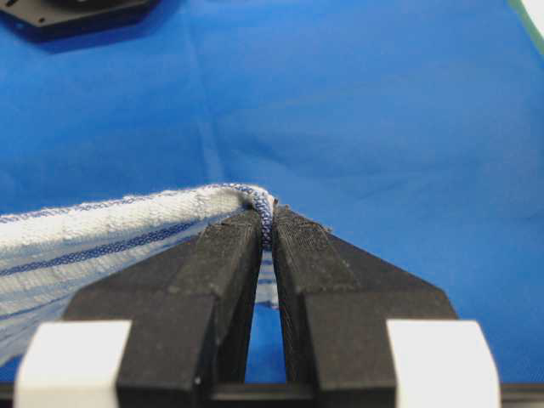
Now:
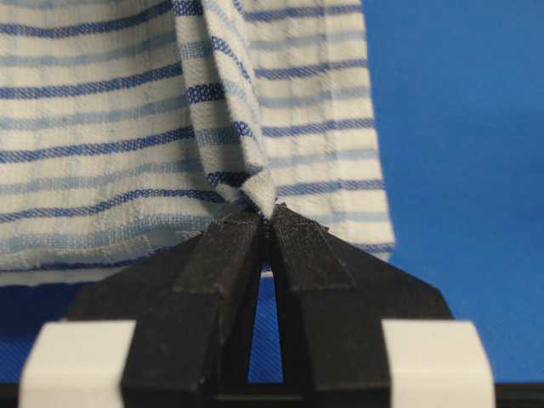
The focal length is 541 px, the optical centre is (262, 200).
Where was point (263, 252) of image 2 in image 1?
on the gripper
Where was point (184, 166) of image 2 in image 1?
out of view
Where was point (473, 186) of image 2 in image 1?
out of view
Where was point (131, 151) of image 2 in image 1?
out of view
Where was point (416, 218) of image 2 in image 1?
out of view
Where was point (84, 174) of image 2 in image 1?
out of view
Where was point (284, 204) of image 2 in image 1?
moved
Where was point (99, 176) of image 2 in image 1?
out of view
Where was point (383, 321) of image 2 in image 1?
on the gripper
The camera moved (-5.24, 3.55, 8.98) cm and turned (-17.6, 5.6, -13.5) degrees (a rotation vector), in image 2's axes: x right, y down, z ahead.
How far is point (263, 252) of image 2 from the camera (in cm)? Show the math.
Match in image 1: it moves with the camera, so can't triangulate
Depth by eye ≈ 14.9 cm
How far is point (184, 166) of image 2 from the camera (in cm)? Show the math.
Match in image 1: out of view, so can't triangulate
Depth by eye ≈ 17.5 cm
